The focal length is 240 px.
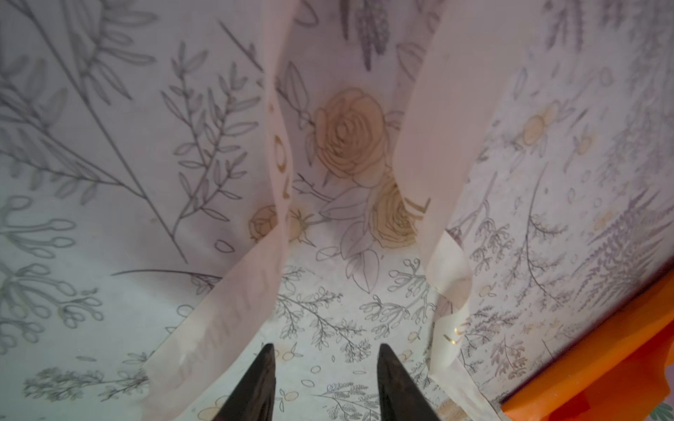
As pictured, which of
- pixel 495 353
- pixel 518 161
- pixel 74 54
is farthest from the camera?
pixel 495 353

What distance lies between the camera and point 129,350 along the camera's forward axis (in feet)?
0.28

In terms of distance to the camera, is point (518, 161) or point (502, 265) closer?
point (518, 161)

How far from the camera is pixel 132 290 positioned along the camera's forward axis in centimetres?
7.7

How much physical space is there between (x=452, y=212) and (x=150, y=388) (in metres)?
0.15

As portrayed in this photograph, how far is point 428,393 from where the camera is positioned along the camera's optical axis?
0.20 meters

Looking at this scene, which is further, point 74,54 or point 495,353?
point 495,353

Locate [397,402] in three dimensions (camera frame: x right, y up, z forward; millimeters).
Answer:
(17, -50, 64)

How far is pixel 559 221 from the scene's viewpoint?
151 millimetres

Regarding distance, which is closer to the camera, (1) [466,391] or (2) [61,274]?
(2) [61,274]

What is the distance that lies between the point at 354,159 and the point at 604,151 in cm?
14.7

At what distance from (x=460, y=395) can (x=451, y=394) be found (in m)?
0.01

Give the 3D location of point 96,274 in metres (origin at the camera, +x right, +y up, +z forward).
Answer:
(-0.077, -0.019, 0.071)

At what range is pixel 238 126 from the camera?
69mm

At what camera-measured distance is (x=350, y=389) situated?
15.2 cm

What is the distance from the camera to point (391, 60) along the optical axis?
77 millimetres

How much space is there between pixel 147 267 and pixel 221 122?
0.05 meters

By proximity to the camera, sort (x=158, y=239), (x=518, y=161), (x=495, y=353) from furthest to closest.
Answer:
(x=495, y=353), (x=518, y=161), (x=158, y=239)

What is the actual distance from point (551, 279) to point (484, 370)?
96mm

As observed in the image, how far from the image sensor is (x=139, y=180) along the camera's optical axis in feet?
0.21

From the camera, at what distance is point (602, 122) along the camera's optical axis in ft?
0.41

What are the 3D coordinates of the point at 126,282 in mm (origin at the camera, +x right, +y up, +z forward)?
(-71, -23, 75)

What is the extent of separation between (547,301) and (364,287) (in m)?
0.18
